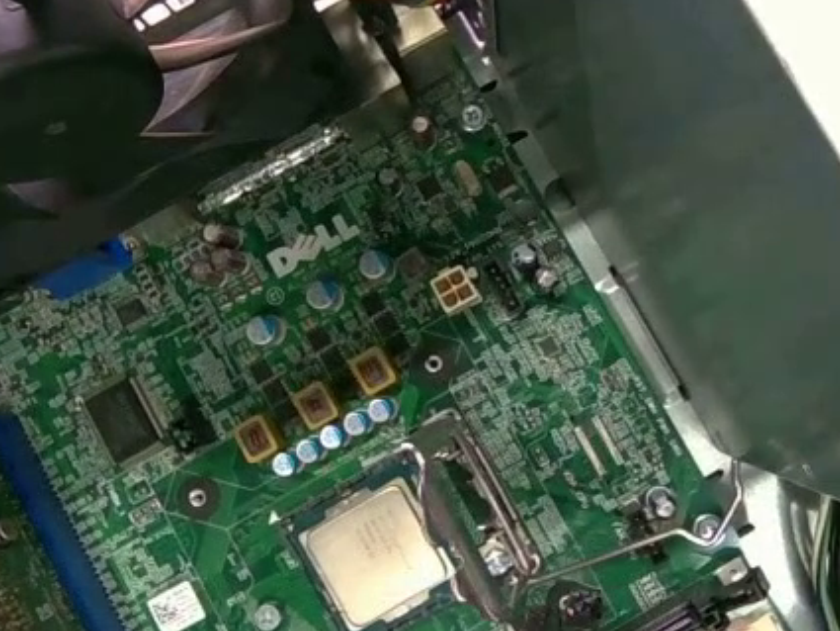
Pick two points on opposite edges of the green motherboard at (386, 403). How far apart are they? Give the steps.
Actual span ≈ 15.9 cm
Edge pixels: (99, 576), (591, 281)
Span in the image = √((591 - 99)² + (576 - 281)²) = 574 px
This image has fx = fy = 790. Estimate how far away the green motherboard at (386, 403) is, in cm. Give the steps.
Distance = focal length × actual span / span in the image = 790 × 15.9 / 574 = 21.9 cm
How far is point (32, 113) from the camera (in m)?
0.12
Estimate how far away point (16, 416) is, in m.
0.22
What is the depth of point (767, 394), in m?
0.15
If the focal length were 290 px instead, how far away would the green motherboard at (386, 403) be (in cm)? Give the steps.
Distance = focal length × actual span / span in the image = 290 × 15.9 / 574 = 8.0 cm
